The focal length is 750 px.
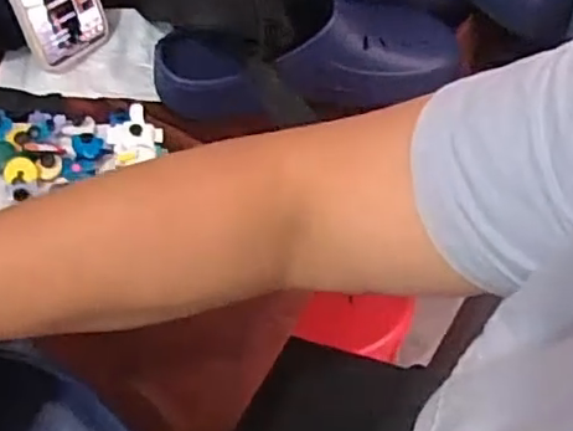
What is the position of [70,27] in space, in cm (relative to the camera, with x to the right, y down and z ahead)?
(-18.7, -16.2, 62.9)

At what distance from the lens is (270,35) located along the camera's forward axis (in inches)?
23.47

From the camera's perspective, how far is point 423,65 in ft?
2.098

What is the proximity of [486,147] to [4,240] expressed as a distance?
0.731 ft

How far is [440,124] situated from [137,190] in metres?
0.150

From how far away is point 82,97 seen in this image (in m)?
0.617

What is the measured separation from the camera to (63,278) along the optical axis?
13.88 inches

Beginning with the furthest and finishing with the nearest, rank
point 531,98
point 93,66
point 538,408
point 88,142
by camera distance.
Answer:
point 93,66 > point 88,142 > point 531,98 > point 538,408

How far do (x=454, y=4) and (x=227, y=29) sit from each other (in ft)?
0.876

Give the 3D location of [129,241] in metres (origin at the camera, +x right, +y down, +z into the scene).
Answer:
(-0.076, 0.013, 0.361)

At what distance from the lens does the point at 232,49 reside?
608mm

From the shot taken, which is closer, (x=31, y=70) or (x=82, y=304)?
(x=82, y=304)

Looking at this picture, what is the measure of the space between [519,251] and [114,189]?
19.2 centimetres

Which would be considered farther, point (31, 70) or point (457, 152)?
point (31, 70)

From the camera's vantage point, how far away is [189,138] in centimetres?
61.0

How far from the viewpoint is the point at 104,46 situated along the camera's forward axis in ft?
2.181

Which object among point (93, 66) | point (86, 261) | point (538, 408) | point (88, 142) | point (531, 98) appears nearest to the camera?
point (538, 408)

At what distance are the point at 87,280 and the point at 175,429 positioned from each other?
15.3cm

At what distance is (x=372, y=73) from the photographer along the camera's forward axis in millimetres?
623

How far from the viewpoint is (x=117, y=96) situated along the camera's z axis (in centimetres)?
62.6

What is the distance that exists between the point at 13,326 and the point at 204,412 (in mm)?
163

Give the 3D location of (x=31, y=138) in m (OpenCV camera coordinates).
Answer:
(-0.199, -0.060, 0.573)

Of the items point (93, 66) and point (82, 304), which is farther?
point (93, 66)
